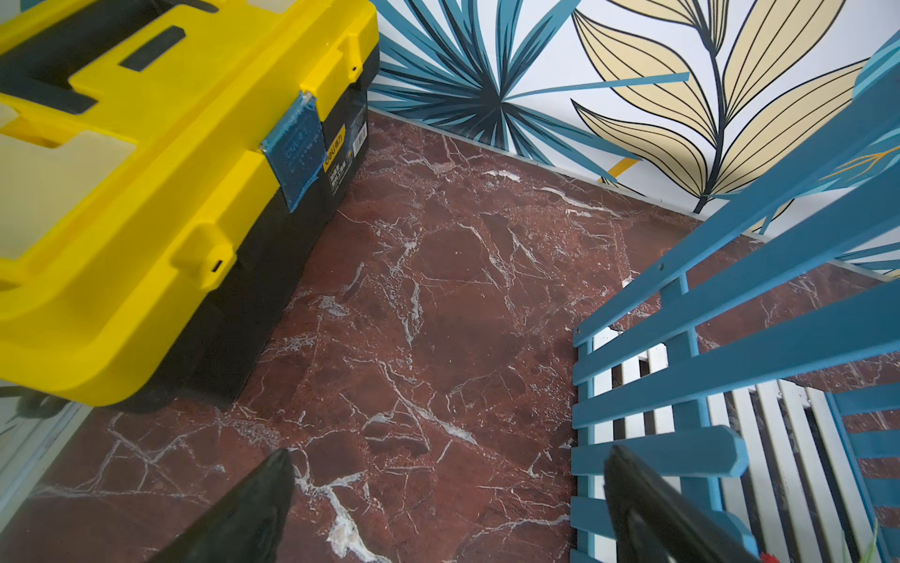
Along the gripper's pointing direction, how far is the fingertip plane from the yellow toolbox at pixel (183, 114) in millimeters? 132 mm.
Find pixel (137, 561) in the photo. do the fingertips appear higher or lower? Higher.
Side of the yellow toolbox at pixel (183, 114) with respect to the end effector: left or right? Left.
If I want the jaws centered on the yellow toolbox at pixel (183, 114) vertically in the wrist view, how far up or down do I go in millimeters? Up 86 mm.
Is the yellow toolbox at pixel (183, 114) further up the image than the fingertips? Yes.
